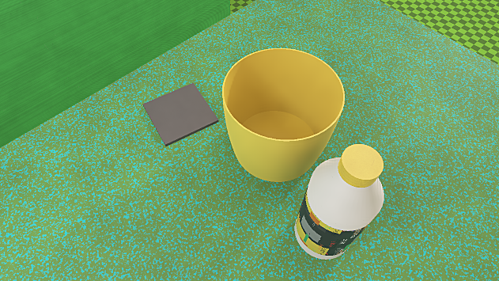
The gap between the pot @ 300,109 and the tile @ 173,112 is 28 millimetres.
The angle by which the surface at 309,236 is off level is 90°.
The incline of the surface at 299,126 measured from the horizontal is 0°.
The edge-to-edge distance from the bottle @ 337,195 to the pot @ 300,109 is 29 millimetres.
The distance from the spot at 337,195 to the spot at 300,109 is 203 millimetres.
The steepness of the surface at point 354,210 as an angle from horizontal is 60°.
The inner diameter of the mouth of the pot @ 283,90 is 123 millimetres.
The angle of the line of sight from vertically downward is 33°.
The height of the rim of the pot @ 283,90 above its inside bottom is 102 millimetres.
